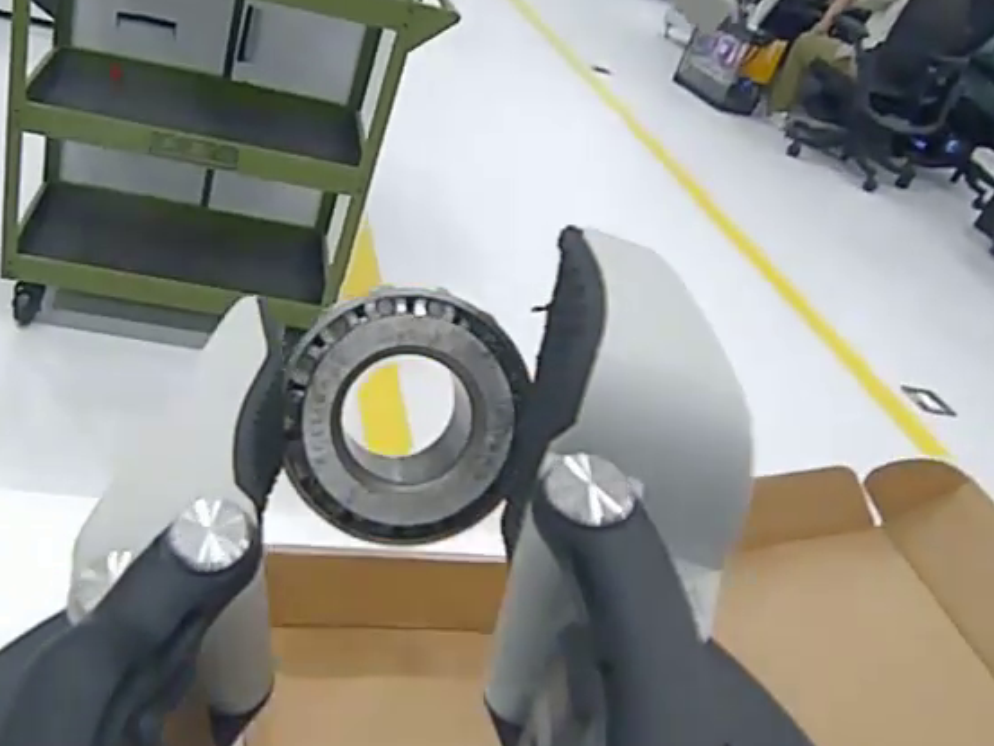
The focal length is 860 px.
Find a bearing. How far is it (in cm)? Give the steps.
Location: (405, 504)
Opposite edges: (370, 542), (429, 293)
Span in the image = sqrt((429 - 370)^2 + (542 - 293)^2) = 256 px
Real span: about 3.5 cm
Distance = focal length * real span / span in the image = 860 * 3.5 / 256 = 11.8 cm
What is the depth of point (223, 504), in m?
0.088
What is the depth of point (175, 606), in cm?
8.0
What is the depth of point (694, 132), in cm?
383.0
